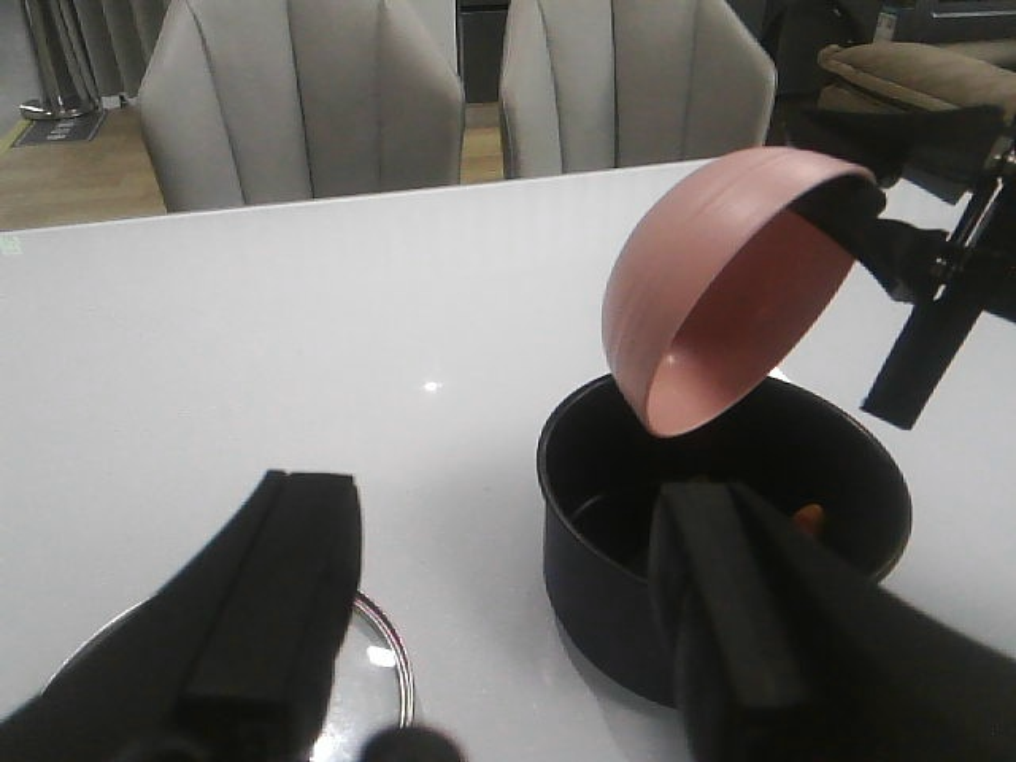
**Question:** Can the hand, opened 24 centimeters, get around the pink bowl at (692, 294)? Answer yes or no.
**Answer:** yes

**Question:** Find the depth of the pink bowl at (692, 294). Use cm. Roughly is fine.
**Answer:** 28

